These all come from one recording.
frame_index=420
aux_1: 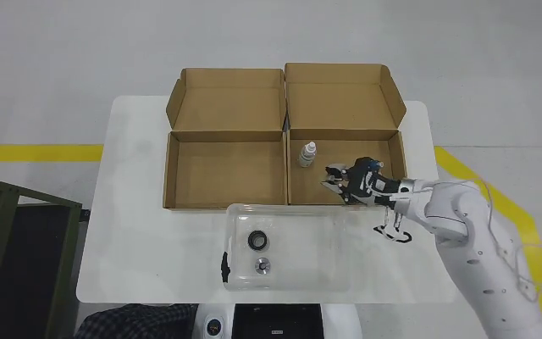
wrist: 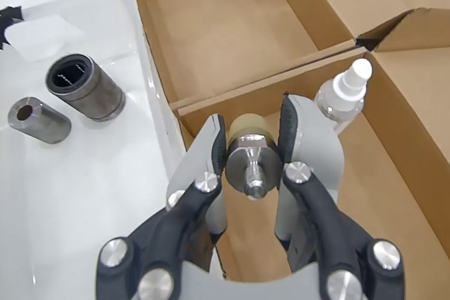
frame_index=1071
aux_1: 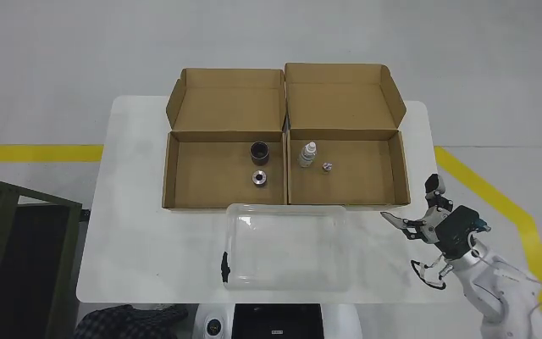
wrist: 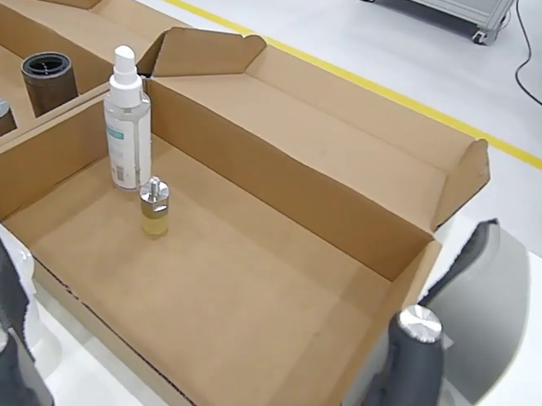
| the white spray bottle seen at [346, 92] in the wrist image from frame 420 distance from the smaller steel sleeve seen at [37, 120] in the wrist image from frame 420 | 306mm |
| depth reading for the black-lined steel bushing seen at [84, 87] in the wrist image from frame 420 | 247mm |
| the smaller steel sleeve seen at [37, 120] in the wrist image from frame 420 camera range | 256mm |
